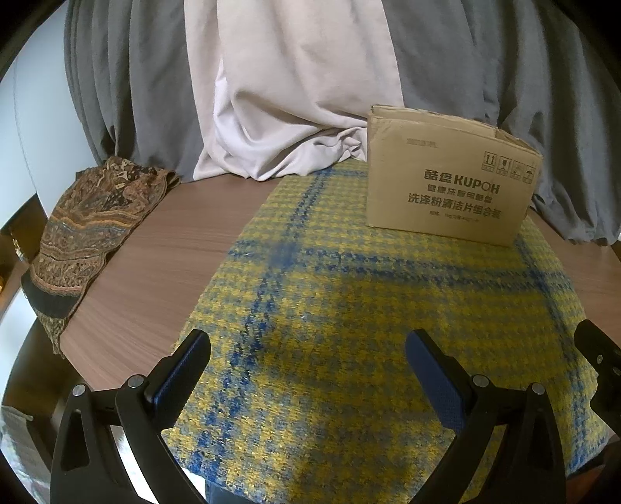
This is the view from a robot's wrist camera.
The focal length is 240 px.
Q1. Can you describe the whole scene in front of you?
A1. A brown cardboard box with Chinese writing sits on a yellow and blue plaid cloth spread over a wooden surface. Grey and pale pinkish curtains hang behind it, and a patterned brown cloth drapes over the edge on the left. Your dark gripper fingers are visible at the bottom of the view.

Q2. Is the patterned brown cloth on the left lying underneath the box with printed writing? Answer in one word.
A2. No

Q3. How do the yellow-and-blue plaid cloth at 349,310 and the point at 148,263 compare, which is closer to the camera?
A3. the yellow-and-blue plaid cloth

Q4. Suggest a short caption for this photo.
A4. Cardboard box on a plaid cloth

